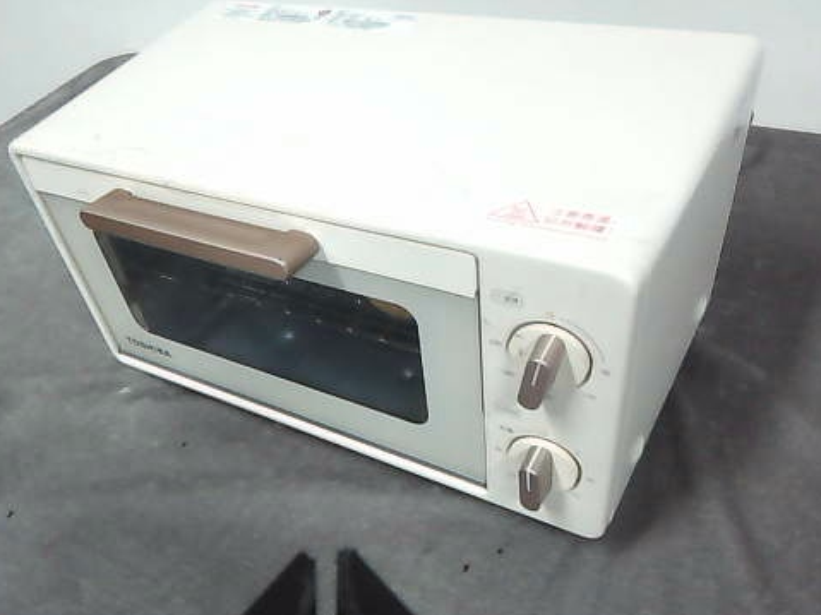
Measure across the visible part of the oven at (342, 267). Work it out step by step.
Actual span ~ 26.5 cm
Opposite edges: (284, 423), (437, 16)
Span in the image = sqrt((437 - 284)**2 + (423 - 16)**2) = 435 px
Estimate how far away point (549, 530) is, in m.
0.446
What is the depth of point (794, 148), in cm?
65.3
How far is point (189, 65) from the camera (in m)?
0.477
